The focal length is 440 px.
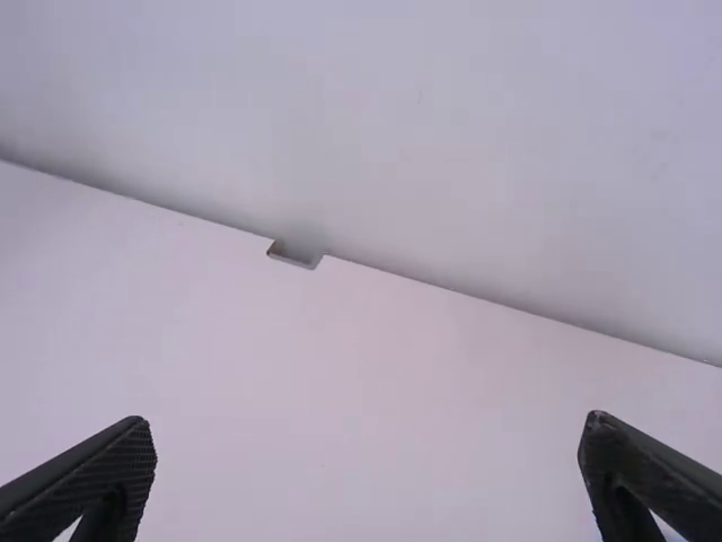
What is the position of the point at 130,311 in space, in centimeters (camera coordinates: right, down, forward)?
(-24.2, 3.6, 45.8)

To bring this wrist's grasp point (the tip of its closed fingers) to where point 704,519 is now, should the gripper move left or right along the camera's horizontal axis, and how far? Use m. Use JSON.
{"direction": "right", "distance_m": 0.047}

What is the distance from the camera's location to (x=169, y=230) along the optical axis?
550 mm

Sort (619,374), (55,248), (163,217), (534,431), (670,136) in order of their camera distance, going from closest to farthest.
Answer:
(670,136), (534,431), (619,374), (55,248), (163,217)

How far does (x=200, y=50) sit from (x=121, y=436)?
0.45 meters

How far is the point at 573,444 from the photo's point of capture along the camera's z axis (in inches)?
15.45

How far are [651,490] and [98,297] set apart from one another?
51.4 centimetres

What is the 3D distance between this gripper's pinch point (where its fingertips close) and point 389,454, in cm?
30.3

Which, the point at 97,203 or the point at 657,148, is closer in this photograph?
the point at 657,148

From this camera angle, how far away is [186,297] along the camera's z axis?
477mm

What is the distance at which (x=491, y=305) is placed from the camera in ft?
1.66

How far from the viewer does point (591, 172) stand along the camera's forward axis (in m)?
0.39

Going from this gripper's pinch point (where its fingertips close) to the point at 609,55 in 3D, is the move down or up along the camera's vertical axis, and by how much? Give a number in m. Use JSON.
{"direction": "up", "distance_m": 0.201}

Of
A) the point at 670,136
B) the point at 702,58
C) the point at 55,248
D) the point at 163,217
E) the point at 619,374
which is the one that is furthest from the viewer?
the point at 163,217

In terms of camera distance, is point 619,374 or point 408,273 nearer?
point 619,374

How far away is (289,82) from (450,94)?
0.16 metres

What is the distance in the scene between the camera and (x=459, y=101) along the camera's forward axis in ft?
1.28

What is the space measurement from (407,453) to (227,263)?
29.4 cm

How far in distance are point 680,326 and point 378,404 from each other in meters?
0.34

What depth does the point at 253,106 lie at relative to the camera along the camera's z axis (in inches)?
18.19

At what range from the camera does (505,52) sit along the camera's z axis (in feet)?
1.16

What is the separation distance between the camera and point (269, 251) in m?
0.54

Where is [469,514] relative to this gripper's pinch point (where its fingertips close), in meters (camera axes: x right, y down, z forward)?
(0.084, 0.152, 0.249)

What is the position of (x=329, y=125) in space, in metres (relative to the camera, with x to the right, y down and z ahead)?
(-0.033, -0.152, 0.448)

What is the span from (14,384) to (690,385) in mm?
649

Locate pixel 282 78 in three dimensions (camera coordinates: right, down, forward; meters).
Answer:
(-0.078, -0.193, 0.431)
